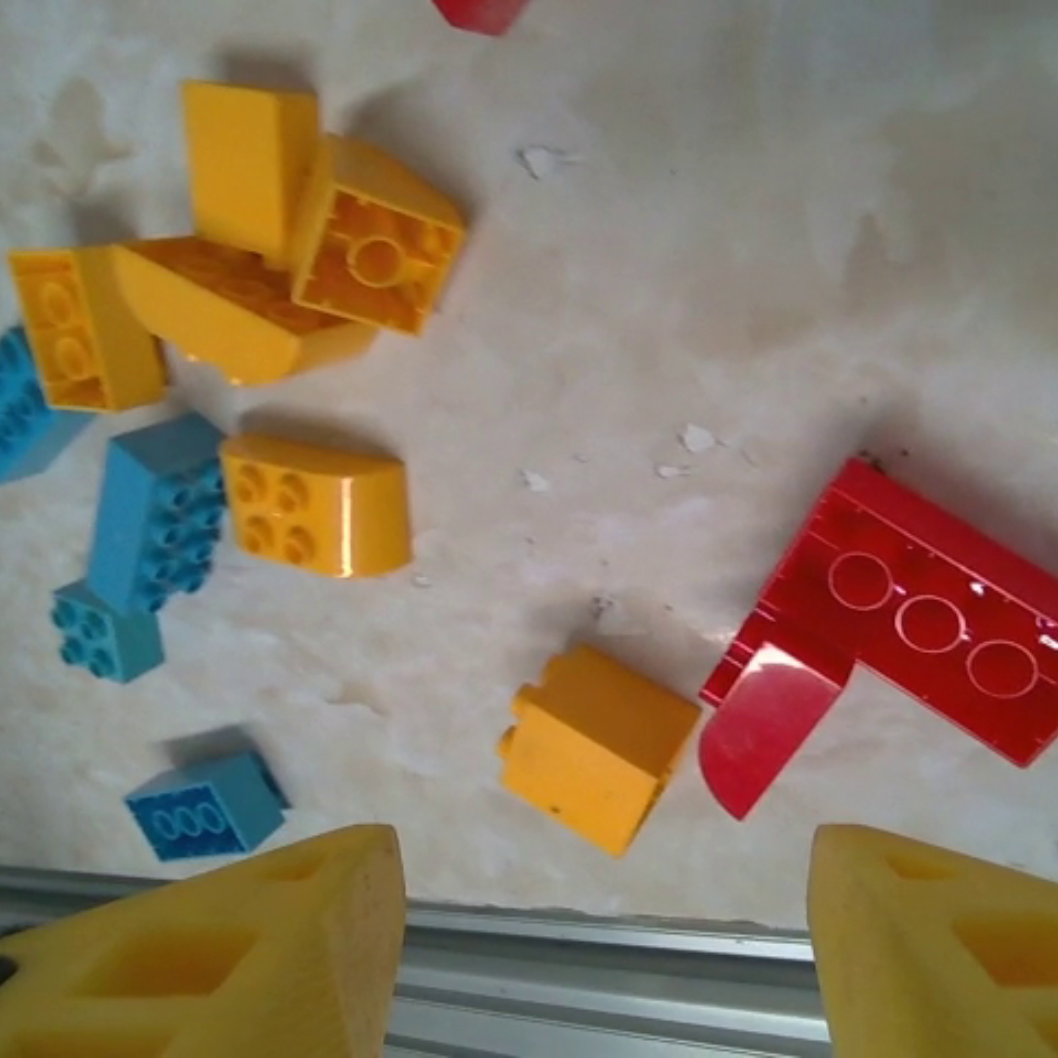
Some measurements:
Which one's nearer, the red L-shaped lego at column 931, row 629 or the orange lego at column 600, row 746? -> the red L-shaped lego
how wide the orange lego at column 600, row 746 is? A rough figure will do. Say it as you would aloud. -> four centimetres
